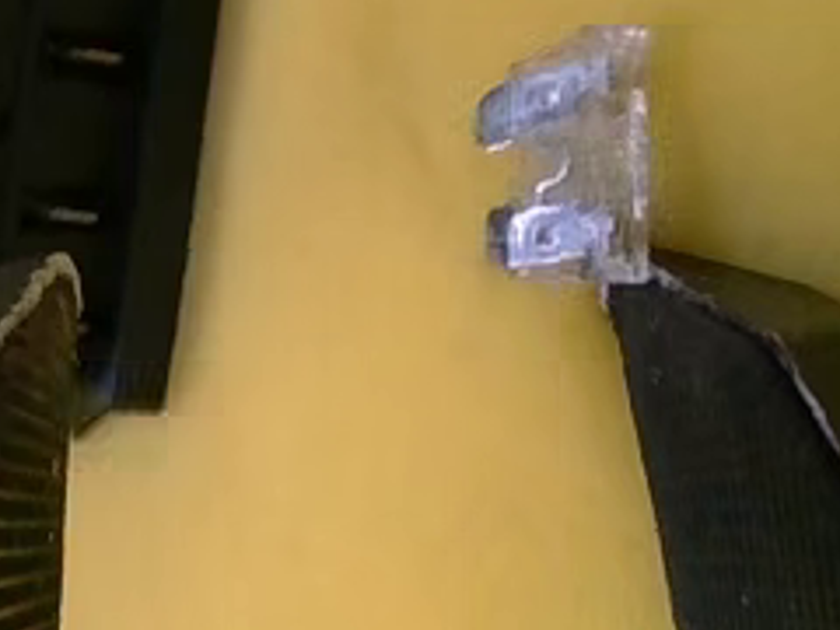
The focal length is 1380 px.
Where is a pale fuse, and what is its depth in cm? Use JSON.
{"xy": [575, 159], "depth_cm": 9.9}
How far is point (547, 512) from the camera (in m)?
0.106
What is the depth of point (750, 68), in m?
0.094
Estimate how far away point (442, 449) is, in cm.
11.9
